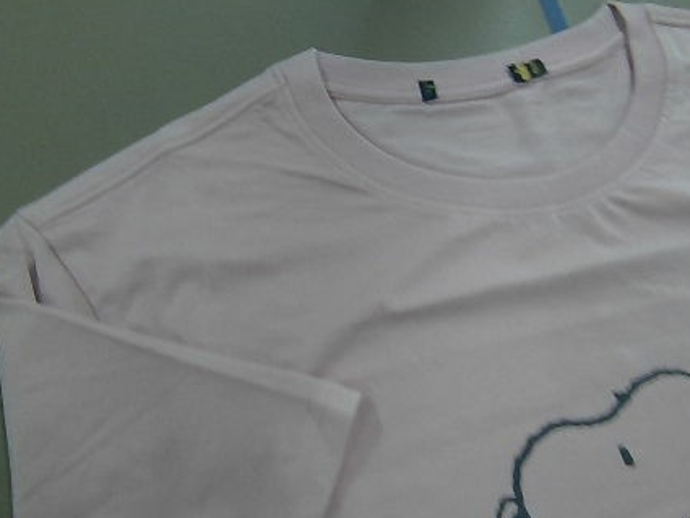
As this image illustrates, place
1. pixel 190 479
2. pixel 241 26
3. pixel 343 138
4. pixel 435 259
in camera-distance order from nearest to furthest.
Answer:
pixel 190 479 < pixel 435 259 < pixel 343 138 < pixel 241 26

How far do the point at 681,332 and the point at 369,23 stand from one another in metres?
0.210

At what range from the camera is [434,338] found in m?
0.314

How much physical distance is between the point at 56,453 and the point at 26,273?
0.077 meters

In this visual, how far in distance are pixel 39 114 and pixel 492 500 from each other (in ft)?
0.859

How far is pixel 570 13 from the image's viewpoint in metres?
0.388

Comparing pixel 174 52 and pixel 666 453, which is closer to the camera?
pixel 666 453

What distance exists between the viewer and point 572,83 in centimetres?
37.0

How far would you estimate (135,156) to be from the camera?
0.348 metres

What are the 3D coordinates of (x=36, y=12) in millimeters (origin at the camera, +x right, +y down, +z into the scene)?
(-149, -119, 381)

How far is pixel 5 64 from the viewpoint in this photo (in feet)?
1.208

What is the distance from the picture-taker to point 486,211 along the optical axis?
0.339 meters

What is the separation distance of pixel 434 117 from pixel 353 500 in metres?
0.180

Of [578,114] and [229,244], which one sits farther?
[578,114]

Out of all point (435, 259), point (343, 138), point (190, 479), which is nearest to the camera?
point (190, 479)

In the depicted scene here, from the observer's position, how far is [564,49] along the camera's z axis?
0.378 metres

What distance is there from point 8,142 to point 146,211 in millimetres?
73

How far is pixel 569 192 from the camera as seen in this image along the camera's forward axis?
344mm

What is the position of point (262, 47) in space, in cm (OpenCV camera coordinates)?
(-4.0, -10.3, 37.5)

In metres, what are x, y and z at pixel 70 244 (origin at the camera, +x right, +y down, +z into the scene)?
(-0.115, -0.006, 0.327)

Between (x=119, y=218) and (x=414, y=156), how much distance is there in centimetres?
13.4

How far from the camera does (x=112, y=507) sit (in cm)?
28.5
